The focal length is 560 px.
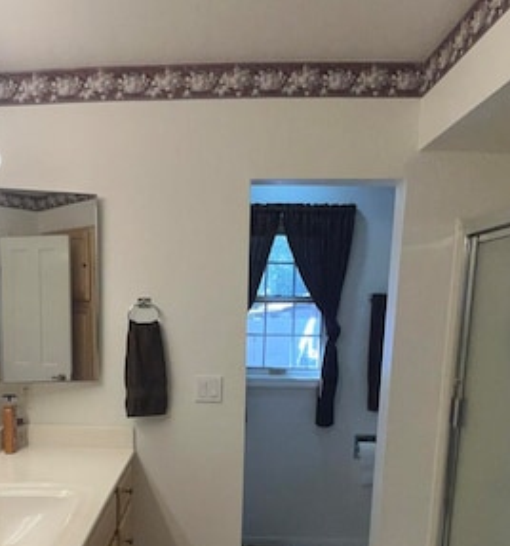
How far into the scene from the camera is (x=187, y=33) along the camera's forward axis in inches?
84.9

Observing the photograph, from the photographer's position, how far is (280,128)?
2434mm

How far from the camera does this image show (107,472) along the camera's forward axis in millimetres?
1919

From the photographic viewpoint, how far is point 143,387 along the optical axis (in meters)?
2.21

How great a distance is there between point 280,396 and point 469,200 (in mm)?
1509

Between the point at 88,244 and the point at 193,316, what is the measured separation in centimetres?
52

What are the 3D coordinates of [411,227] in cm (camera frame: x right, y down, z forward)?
(58, -14, 247)

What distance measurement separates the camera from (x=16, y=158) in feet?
7.56

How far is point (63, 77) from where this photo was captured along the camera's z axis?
2.34m

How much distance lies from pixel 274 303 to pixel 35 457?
6.15 feet

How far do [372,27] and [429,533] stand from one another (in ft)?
6.39

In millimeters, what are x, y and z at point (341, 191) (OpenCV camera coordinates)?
(444, -410, 3547)

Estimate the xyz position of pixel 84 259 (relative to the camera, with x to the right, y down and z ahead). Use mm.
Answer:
(-702, -47, 2273)

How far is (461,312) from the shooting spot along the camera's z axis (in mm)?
2437

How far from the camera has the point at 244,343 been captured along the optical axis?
2.35m

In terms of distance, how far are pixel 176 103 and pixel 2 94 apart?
69 cm

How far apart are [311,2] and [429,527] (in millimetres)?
2022

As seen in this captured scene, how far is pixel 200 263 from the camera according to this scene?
2.35 metres
